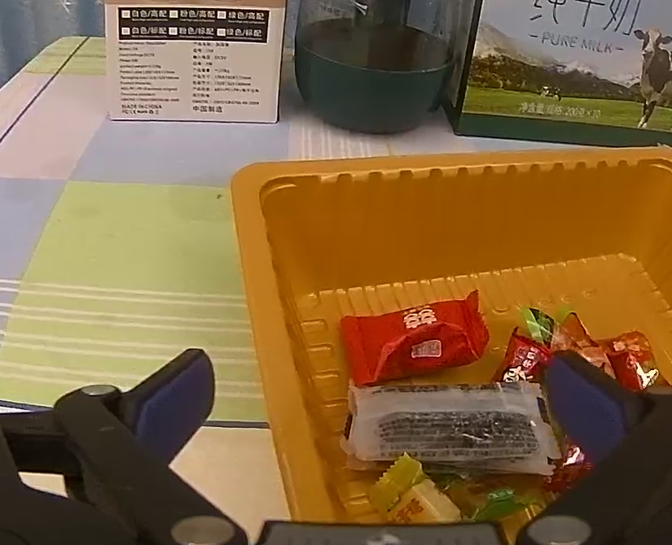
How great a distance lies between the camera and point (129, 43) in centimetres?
40.0

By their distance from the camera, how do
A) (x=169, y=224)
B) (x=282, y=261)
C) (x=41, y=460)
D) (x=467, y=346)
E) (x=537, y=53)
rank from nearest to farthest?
(x=41, y=460) < (x=467, y=346) < (x=282, y=261) < (x=169, y=224) < (x=537, y=53)

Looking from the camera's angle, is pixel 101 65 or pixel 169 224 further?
pixel 101 65

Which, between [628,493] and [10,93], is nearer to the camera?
[628,493]

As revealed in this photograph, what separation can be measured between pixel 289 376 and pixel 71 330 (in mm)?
143

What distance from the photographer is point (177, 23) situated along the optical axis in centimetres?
39.5

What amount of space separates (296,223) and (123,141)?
0.196 m

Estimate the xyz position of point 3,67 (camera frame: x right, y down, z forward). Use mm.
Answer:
(-602, -348, 927)

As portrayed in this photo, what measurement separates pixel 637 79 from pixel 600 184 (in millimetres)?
187

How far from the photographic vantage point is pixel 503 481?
0.231m

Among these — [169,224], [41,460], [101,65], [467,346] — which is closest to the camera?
[41,460]

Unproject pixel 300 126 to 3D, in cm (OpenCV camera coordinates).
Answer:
(-2.7, -11.1, 45.4)

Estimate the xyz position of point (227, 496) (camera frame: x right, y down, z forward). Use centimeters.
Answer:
(-4.5, 9.2, 23.4)

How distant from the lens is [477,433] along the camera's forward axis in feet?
0.763

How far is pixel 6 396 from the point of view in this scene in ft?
0.825

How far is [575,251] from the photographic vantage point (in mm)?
345

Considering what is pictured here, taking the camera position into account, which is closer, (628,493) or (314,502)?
(628,493)

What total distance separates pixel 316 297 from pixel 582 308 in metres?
0.148

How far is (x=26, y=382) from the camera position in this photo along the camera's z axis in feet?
0.849

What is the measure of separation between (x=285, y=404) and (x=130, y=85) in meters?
0.320

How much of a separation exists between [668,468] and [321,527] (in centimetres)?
4.6

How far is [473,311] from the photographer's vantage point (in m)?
0.280

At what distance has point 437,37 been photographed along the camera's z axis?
41.8cm
